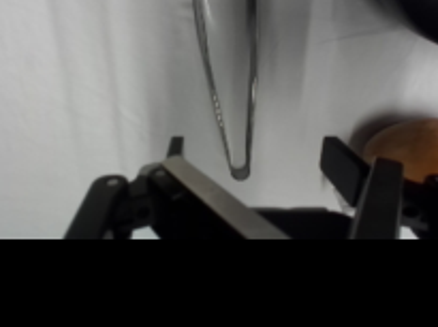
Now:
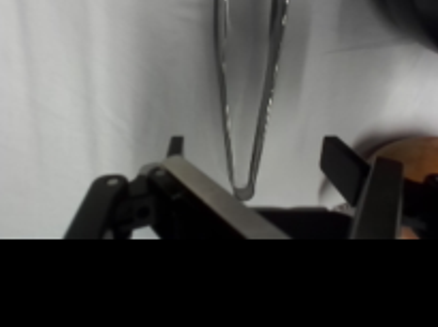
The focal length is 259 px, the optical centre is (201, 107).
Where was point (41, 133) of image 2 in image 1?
[67, 129]
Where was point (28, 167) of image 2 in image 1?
[58, 159]
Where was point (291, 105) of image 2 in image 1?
[292, 94]
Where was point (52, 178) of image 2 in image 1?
[78, 168]
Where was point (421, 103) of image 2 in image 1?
[420, 86]
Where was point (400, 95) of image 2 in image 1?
[398, 79]
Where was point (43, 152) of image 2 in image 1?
[70, 146]
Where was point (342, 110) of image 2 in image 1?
[342, 96]
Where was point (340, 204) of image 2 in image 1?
hidden
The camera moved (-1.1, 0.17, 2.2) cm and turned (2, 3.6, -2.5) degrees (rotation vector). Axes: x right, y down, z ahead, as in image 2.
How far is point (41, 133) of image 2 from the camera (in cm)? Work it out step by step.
Same point in image 1: (67, 129)
Lens distortion: small
Corrected for the turn = (67, 129) rotated by (-2, -3.6, 2.5) degrees = (44, 133)
Disparity in x = 44 - 41 = 3 px, too small to triangulate
Depth by eye: about 26.5 cm
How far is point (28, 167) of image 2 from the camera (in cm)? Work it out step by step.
Same point in image 1: (58, 159)
Lens distortion: small
Corrected for the turn = (58, 159) rotated by (-2, -3.6, 2.5) degrees = (32, 164)
Disparity in x = 32 - 28 = 4 px, too small to triangulate
Depth by eye: about 27.5 cm
